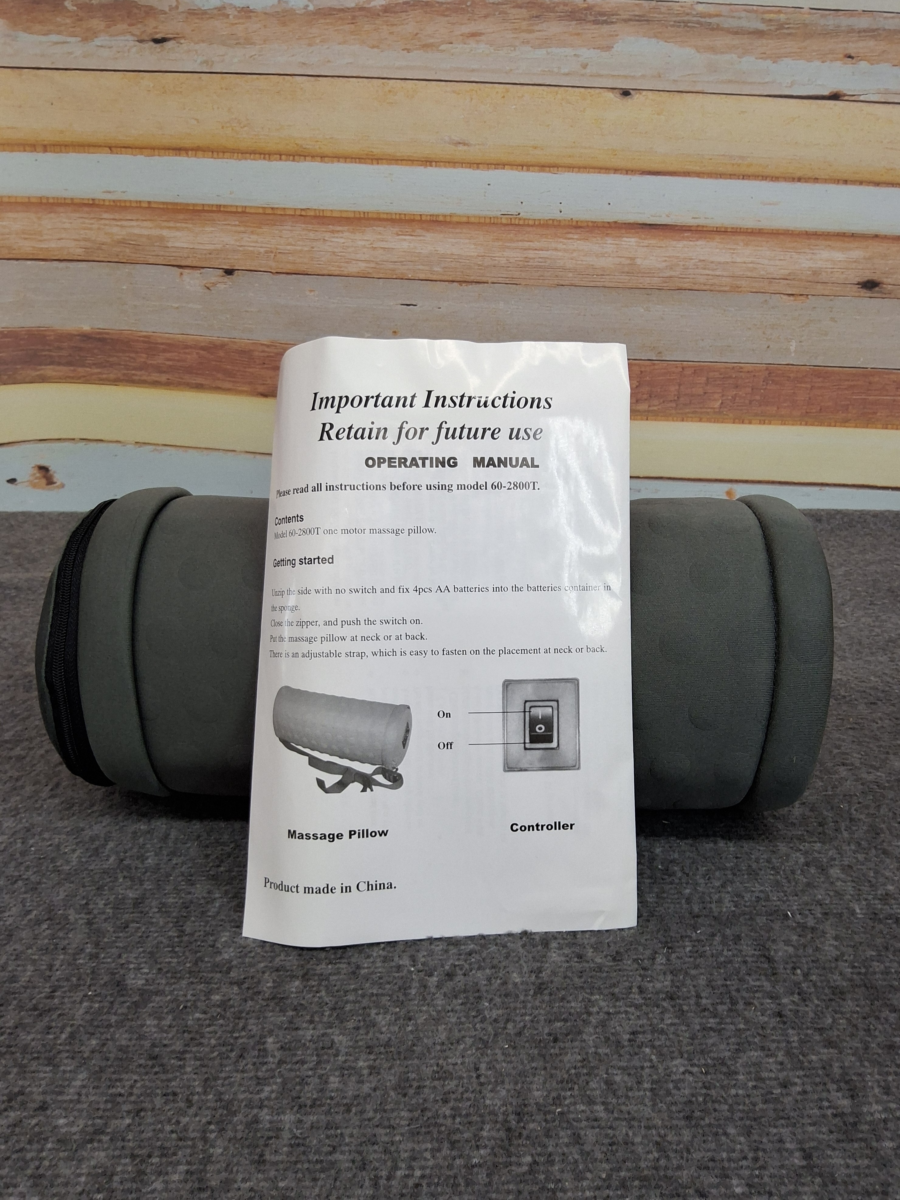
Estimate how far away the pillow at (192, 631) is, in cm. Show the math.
Edges: (35, 646), (831, 652)
Physical span ≈ 34.9 cm
Apparent span = √((831 - 35)² + (652 - 646)²) = 796 px
Focal length ≈ 870 px
Depth = focal length × physical span / apparent span = 870 × 34.9 / 796 = 38.1 cm
